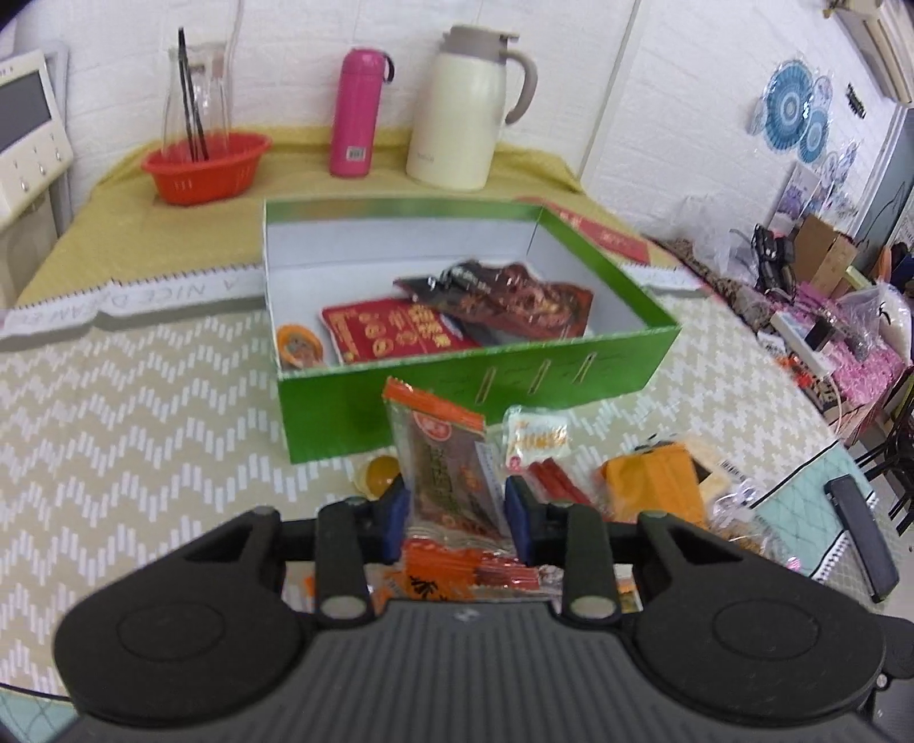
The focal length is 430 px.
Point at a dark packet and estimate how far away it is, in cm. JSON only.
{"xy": [514, 298], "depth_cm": 33.1}
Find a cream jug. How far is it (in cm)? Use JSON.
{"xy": [469, 115], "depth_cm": 51.8}
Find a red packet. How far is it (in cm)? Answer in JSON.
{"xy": [395, 332], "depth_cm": 29.4}
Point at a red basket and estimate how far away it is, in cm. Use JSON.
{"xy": [206, 166], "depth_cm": 36.7}
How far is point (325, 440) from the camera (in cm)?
21.4
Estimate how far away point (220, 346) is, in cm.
26.6
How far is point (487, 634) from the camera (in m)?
0.055
